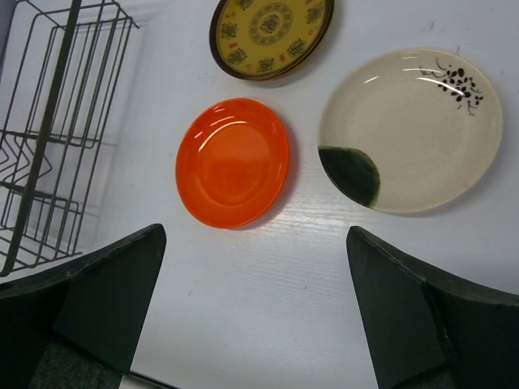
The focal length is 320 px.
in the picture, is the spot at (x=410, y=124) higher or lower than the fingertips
higher
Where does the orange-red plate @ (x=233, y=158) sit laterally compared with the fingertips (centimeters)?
left 3.5
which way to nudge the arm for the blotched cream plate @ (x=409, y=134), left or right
right
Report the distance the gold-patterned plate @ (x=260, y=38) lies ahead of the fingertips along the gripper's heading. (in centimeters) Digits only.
30.4
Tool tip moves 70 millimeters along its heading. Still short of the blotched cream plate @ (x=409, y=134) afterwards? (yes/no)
yes
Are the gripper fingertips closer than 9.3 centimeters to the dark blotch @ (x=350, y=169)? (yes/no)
no
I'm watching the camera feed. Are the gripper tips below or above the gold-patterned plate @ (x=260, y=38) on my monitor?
below
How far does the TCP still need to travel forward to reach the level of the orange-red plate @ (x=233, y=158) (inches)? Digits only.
7.4
